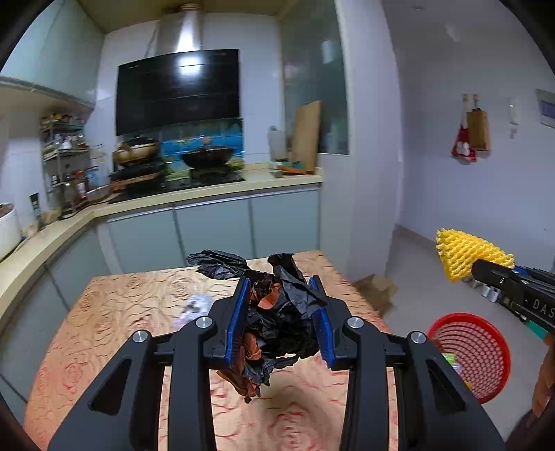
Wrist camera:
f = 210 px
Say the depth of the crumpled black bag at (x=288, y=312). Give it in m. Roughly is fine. 0.10
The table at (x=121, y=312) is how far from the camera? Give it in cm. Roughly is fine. 33
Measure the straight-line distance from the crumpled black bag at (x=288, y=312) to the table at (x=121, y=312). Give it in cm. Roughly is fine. 42
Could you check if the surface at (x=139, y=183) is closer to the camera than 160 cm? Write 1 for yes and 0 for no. 1
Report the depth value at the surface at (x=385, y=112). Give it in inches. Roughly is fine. 31
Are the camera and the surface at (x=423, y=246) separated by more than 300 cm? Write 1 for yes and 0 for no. 0
